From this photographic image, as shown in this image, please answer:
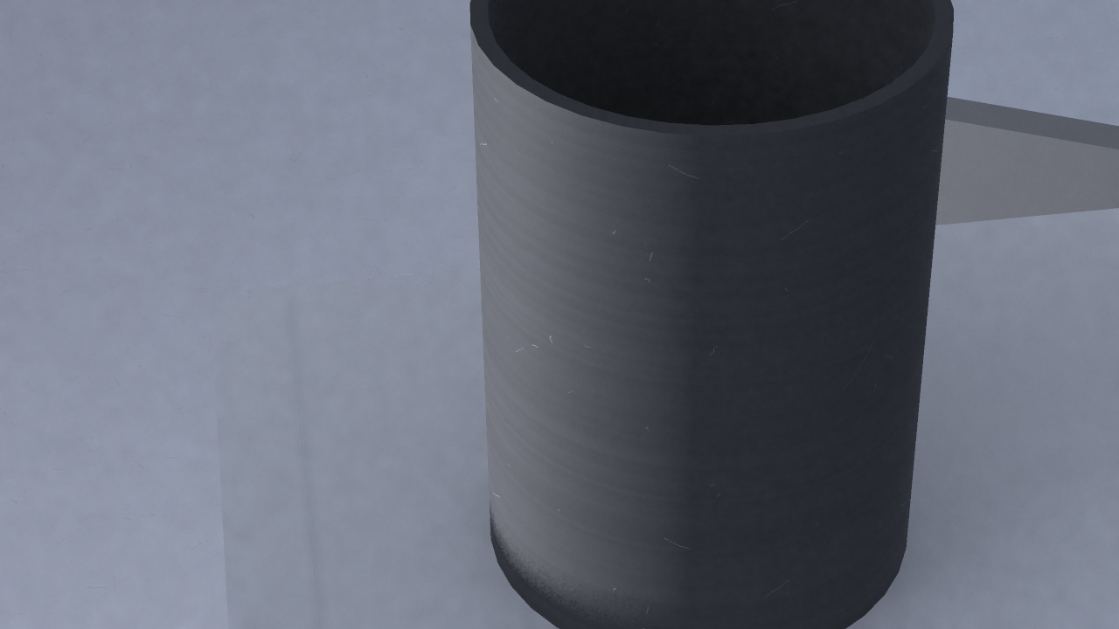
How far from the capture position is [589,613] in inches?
17.81

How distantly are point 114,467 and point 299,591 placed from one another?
1920 mm

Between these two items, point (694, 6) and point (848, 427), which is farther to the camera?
point (694, 6)

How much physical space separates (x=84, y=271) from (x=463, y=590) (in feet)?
7.188

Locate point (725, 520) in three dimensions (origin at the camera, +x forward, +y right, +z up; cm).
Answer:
(43.1, 2.8, -3.5)

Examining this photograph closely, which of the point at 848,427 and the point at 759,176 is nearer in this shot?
the point at 759,176

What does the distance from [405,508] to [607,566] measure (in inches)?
2.33

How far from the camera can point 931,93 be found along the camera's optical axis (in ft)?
1.325

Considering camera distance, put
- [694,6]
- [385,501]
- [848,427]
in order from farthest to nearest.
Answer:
[385,501], [694,6], [848,427]

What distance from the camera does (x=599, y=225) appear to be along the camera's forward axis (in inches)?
15.78

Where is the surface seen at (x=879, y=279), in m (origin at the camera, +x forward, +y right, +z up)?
(0.414, 0.052, 0.006)

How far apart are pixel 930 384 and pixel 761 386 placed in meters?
0.110

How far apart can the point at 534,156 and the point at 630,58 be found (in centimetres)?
6.7

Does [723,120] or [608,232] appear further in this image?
[723,120]

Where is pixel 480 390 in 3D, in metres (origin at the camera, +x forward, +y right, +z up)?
(0.517, -0.016, -0.016)

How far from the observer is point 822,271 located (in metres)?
0.405

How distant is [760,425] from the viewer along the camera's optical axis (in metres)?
0.420

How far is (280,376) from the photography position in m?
0.521

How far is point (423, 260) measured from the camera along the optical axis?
2.613 m

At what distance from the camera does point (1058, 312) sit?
536 millimetres

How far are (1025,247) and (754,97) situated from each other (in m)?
0.112

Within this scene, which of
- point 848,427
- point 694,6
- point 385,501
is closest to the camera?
point 848,427

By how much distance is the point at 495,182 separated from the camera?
0.417m
